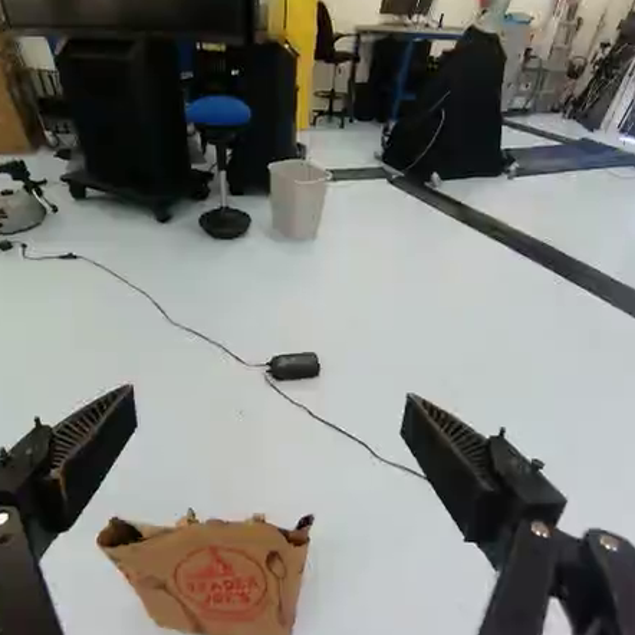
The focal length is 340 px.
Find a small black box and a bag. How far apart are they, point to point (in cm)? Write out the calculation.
Small black box: at (293, 368), depth: about 126.6 cm
Bag: at (220, 582), depth: about 65.3 cm
Gap across the image: about 37.3 cm
Depth gap = 126.6 - 65.3 = 61.3 cm
Distance = sqrt(gap across the image^2 + depth gap^2) = sqrt(37.3^2 + 61.3^2) = 71.8 cm
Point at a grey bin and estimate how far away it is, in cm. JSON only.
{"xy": [299, 198], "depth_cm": 190.2}
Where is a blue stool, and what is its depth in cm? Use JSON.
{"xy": [220, 114], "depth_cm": 151.7}
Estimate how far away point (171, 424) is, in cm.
112.1
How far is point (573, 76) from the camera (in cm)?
508.9
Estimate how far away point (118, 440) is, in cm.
16.5
